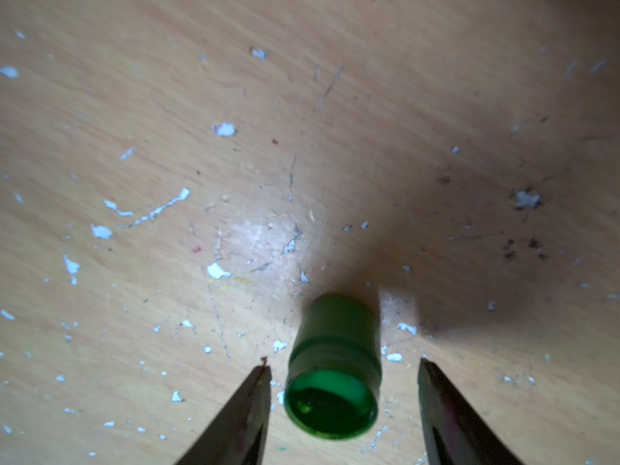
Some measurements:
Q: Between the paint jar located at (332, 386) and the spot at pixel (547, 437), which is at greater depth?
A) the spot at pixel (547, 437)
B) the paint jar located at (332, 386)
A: A
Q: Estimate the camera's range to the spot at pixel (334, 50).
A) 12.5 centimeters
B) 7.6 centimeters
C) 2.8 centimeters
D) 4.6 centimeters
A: B
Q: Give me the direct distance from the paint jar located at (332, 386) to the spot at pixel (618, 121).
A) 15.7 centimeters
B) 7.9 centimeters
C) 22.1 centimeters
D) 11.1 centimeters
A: D
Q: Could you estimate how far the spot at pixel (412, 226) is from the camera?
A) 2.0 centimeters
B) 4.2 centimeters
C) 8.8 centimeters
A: C
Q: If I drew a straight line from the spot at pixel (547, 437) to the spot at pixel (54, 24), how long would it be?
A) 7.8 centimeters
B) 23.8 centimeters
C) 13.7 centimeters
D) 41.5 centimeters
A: B
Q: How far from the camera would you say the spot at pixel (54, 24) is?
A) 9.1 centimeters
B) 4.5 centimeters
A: A
